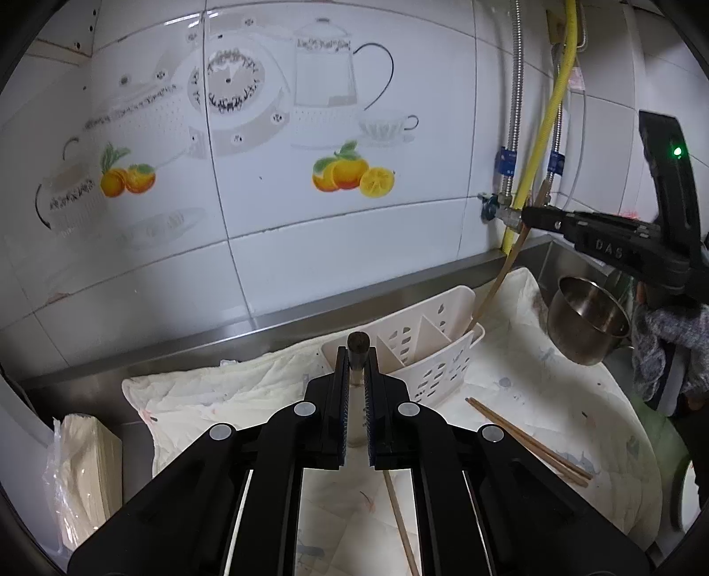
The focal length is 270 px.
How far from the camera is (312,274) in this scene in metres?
0.334

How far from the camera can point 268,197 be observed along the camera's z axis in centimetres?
25.9

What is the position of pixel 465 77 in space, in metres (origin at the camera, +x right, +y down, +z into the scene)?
(0.142, -0.274, 0.259)

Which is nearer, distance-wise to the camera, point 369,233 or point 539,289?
point 369,233

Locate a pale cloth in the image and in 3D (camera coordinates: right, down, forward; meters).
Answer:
(554, 408), at (0.299, 0.185, 0.303)

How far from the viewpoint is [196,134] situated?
192 mm

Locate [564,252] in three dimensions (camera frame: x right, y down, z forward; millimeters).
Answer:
(472, -78, 488)

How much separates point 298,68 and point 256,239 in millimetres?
186

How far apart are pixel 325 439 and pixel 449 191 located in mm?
363

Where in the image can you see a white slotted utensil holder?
(426, 350)

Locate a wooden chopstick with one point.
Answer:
(358, 344)

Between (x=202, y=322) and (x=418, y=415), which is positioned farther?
(x=202, y=322)

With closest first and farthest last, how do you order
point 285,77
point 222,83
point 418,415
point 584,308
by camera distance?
point 418,415, point 222,83, point 285,77, point 584,308

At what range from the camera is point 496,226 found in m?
0.437

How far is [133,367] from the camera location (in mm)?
249

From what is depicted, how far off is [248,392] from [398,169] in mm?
339

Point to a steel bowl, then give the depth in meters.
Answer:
[585, 324], 0.322 meters

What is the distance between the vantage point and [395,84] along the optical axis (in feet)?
0.786

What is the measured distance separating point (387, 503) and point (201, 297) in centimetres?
31.9

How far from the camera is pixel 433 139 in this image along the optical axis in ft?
0.973

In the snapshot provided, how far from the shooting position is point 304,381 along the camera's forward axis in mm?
351
